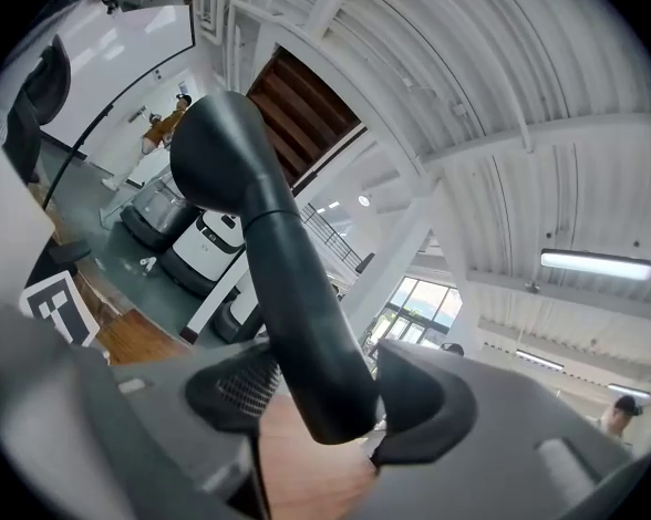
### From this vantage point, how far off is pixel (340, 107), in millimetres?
Somewhere near 1432 mm.

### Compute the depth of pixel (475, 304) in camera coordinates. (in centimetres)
Close to 251.1 cm.

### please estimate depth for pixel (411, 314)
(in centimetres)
656.4 cm or so.

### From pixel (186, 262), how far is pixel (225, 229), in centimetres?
Straight line: 53.0 cm.

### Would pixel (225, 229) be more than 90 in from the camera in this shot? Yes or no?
no

